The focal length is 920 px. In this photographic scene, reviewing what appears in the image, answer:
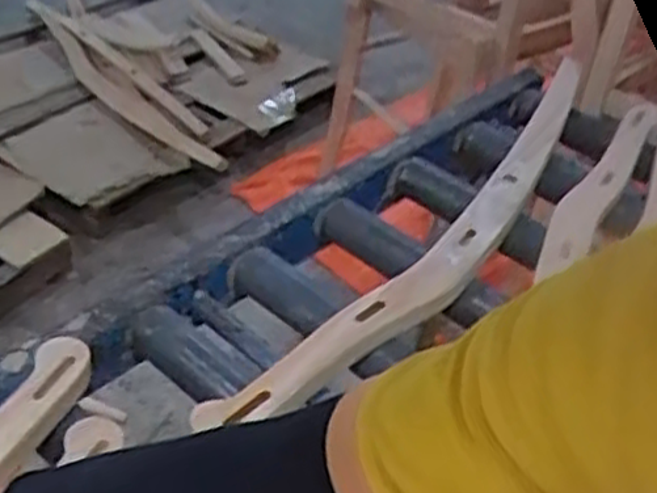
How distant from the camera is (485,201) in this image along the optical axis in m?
1.09

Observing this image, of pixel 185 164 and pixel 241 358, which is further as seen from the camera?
pixel 185 164

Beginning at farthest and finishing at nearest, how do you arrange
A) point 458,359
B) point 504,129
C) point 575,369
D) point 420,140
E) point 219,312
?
point 504,129
point 420,140
point 219,312
point 458,359
point 575,369

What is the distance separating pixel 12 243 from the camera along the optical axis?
6.347 feet

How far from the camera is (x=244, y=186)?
2243mm

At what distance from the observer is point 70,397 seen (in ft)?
2.64

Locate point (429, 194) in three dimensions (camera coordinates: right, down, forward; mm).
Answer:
(138, -71, 1274)

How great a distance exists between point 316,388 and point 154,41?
174.1 centimetres

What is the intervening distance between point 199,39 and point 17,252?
94.2 cm

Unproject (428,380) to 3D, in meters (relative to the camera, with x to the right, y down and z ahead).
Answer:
(0.037, 0.050, 0.343)

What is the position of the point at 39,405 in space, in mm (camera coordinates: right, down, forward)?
(-248, 137, 781)

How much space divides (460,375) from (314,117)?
210.4 centimetres

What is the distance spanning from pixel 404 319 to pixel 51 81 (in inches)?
63.08

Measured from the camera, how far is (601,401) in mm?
268

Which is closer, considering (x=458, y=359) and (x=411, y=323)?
(x=458, y=359)

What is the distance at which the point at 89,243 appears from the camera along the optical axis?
2.06m

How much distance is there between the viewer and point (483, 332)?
0.33 metres

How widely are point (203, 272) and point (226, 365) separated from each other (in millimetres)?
136

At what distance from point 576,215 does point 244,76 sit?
1.68 m

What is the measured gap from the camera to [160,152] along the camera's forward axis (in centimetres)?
207.5

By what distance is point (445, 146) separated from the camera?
50.80 inches

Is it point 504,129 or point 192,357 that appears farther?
point 504,129

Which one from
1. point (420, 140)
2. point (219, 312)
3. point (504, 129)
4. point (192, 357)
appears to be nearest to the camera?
point (192, 357)
